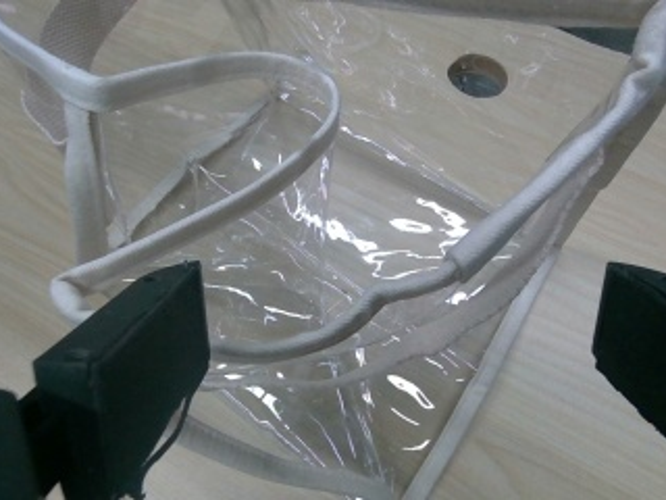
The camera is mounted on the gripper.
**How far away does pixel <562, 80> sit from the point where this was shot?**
approx. 35.8 centimeters

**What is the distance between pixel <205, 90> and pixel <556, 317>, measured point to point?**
approx. 31.4 centimeters

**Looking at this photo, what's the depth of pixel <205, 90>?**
approx. 37.5 centimeters

